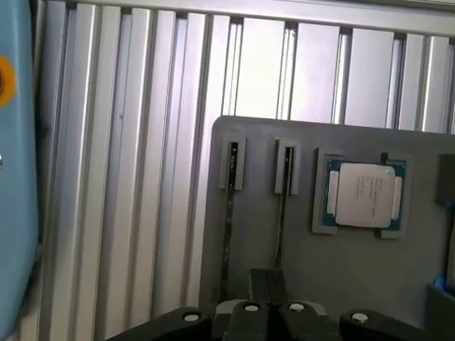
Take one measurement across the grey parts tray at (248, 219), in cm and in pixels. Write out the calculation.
Physical size: about 17.2 cm
Opposite edges: (206, 212), (448, 231)
Size in the image = sqrt((448 - 206)^2 + (231 - 212)^2) = 243 px
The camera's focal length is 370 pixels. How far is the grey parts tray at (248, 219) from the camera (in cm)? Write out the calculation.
Depth = focal length * physical size / size in the image = 370 * 17.2 / 243 = 26.2 cm
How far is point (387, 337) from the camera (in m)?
0.092
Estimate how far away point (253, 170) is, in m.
0.258
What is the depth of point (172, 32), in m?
0.266
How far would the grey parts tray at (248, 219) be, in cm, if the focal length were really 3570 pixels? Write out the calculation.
Depth = focal length * physical size / size in the image = 3570 * 17.2 / 243 = 252.7 cm
